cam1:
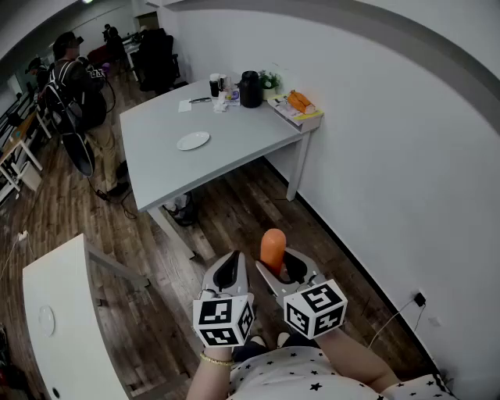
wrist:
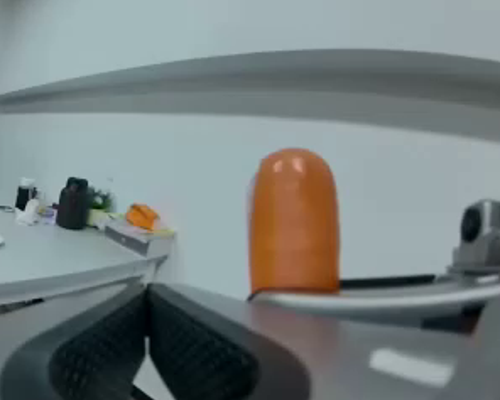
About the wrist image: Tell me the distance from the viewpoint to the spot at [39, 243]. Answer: The camera is 609 millimeters from the spot at [39, 243].
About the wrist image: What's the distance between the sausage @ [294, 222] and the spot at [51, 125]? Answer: roughly 1736 millimeters
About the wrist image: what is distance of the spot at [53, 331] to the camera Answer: 57 millimeters, roughly.
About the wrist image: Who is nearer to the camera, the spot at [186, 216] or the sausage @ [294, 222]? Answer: The sausage @ [294, 222] is nearer the lens.
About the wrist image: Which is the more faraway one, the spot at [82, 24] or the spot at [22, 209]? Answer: The farther one is the spot at [82, 24].
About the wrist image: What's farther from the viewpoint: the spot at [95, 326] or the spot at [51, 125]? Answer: I'd go with the spot at [51, 125].
